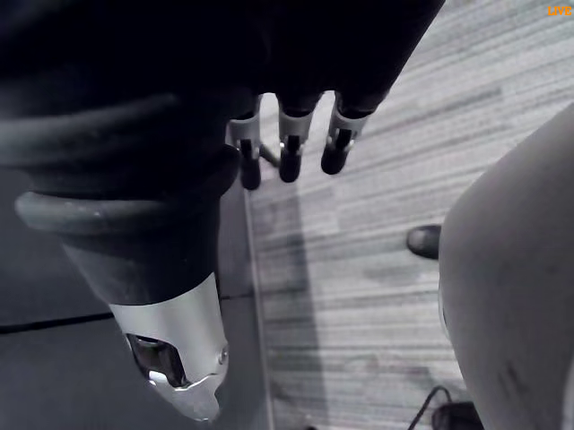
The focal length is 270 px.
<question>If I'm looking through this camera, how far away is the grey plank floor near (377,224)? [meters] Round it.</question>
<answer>0.62 m</answer>
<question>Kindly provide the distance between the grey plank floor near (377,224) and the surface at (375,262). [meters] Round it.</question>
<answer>0.09 m</answer>
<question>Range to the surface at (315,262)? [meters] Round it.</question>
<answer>0.68 m</answer>
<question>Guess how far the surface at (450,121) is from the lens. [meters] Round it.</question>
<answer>0.57 m</answer>
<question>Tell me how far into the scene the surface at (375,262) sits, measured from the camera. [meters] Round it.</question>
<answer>0.61 m</answer>
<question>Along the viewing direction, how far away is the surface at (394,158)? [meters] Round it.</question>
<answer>0.62 m</answer>
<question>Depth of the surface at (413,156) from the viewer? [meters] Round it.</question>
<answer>0.59 m</answer>
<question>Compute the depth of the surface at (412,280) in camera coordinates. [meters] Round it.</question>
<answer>0.57 m</answer>
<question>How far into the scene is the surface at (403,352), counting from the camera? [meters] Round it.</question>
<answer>0.56 m</answer>
